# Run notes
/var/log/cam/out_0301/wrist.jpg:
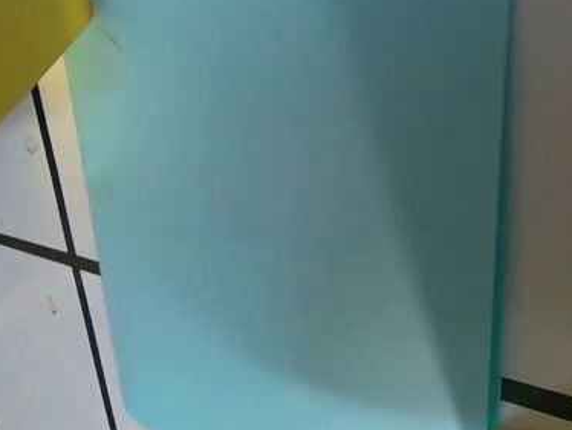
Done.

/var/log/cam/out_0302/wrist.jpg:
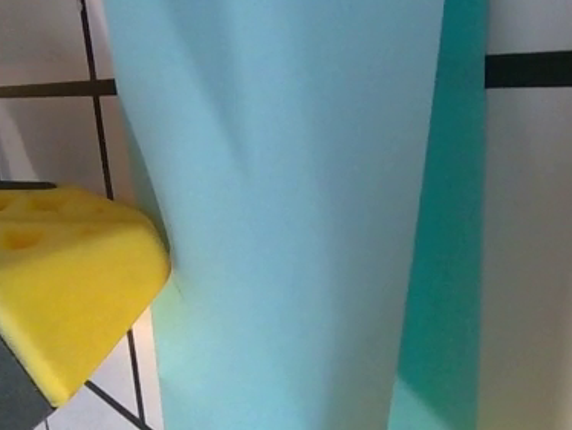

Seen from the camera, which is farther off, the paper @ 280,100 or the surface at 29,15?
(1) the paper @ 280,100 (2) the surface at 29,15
2
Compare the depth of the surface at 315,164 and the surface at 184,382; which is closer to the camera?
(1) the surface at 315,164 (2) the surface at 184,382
1
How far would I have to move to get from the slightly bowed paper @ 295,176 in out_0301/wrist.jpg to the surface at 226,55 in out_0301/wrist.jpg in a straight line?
23 millimetres.
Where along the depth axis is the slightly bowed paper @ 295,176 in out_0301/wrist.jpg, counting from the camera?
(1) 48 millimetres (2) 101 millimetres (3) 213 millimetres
2
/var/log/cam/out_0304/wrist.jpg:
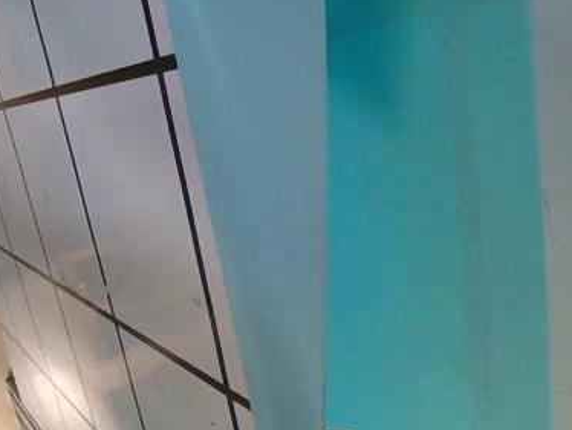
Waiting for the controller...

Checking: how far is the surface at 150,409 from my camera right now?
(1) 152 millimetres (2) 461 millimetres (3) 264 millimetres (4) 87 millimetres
3
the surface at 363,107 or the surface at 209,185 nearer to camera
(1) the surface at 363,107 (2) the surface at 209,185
1
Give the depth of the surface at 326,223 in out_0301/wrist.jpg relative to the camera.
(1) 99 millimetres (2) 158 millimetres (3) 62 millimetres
1
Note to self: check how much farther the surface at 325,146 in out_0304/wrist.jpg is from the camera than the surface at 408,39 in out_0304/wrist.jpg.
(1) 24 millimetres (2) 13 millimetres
1
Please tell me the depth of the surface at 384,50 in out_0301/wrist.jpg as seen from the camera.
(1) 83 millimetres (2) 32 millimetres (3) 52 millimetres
1
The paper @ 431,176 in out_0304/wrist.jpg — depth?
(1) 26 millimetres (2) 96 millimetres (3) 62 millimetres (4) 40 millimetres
2
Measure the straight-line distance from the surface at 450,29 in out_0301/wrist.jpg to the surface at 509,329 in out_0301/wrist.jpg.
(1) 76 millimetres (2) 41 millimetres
2
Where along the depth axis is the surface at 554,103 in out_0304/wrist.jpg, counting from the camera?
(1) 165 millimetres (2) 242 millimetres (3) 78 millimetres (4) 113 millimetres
3
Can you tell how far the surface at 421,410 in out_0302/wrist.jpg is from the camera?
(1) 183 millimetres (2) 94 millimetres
2
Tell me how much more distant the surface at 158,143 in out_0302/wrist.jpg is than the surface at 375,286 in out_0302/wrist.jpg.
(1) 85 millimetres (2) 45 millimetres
2
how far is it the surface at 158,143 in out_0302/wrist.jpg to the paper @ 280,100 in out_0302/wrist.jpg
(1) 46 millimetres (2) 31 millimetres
1
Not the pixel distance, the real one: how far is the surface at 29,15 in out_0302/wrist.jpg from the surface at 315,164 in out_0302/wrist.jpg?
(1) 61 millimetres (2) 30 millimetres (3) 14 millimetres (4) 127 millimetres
4
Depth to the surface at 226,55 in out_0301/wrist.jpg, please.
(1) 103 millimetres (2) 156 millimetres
1
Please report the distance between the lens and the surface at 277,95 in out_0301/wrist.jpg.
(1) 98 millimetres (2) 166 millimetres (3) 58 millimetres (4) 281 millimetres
1
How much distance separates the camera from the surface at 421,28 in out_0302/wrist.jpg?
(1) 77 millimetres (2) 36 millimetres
1
